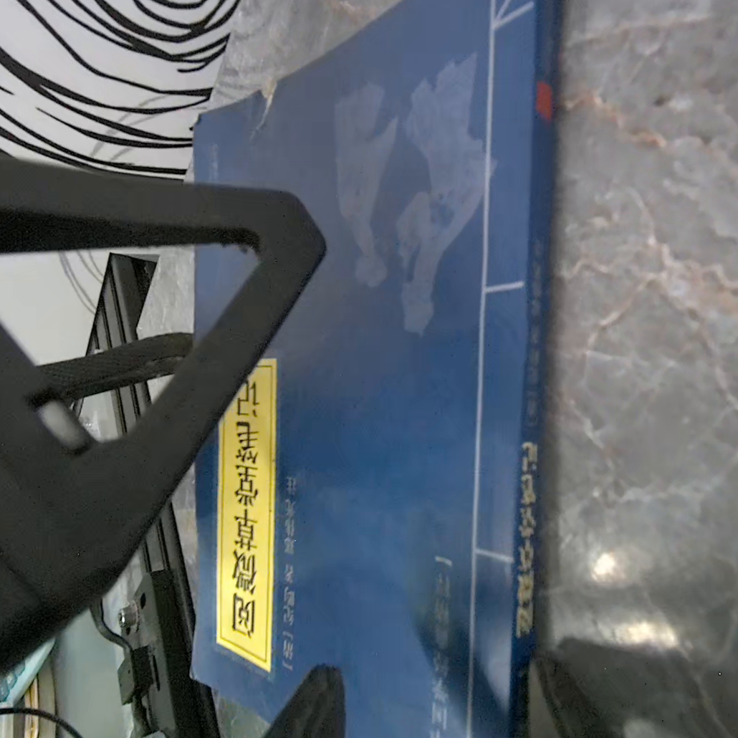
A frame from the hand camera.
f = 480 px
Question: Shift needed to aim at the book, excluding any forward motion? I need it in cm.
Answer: 1.7 to the left, 2.6 up

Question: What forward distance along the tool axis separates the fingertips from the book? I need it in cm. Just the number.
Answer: 3.9

